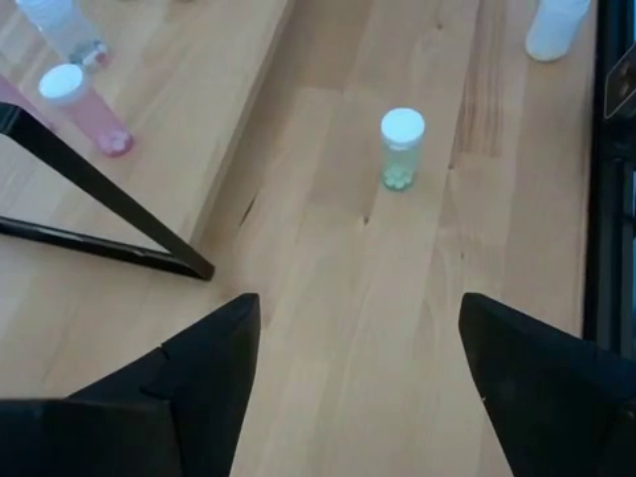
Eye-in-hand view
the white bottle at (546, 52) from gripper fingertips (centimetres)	33.1
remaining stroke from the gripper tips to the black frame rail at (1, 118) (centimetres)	4.9
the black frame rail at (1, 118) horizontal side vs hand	left
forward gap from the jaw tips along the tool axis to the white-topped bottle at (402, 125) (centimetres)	17.4
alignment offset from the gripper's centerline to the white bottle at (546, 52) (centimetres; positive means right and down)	[+16.9, -8.2]
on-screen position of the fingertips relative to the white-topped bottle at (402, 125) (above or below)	below
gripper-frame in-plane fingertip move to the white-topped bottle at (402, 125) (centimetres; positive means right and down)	[+4.0, -3.3]
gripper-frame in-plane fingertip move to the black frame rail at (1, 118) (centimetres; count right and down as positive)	[-11.6, -4.6]
